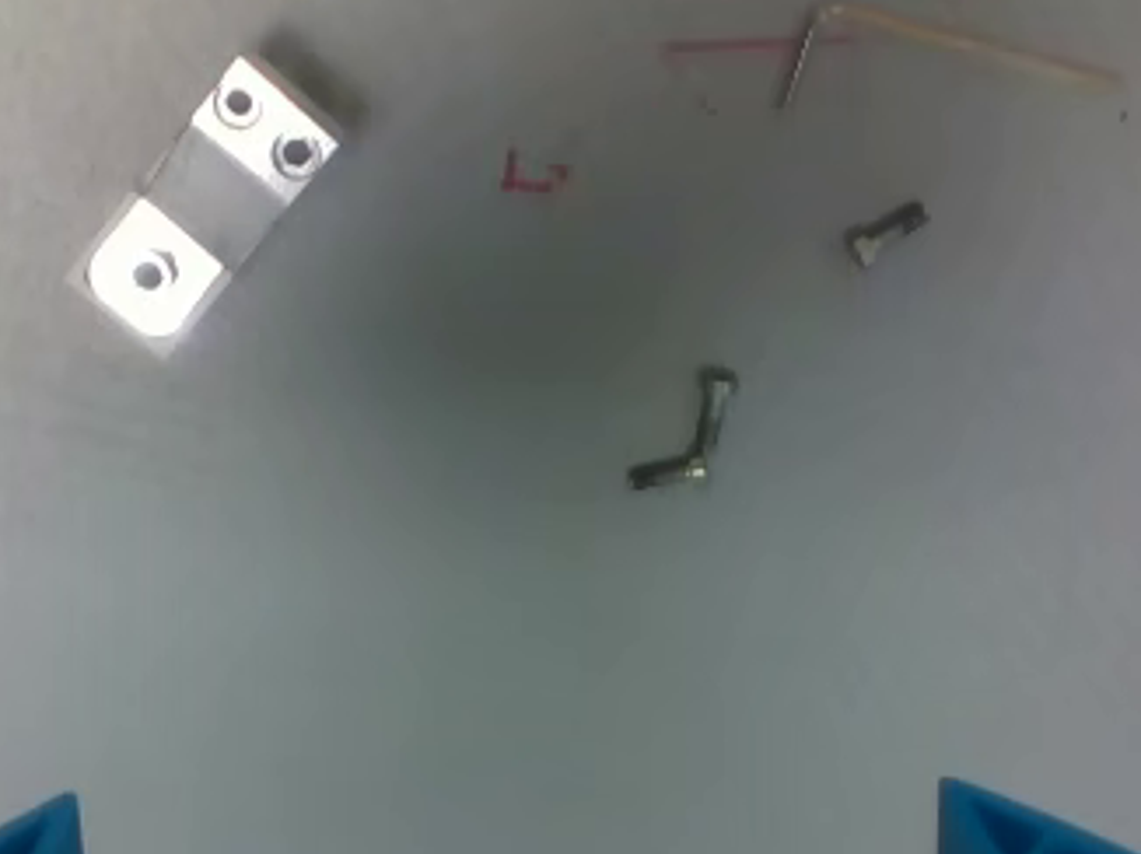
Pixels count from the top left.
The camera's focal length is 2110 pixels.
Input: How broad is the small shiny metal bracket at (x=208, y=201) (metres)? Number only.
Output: 0.017
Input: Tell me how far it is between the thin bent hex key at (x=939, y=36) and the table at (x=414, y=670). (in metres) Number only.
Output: 0.117
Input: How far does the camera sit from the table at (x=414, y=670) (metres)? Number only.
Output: 0.322
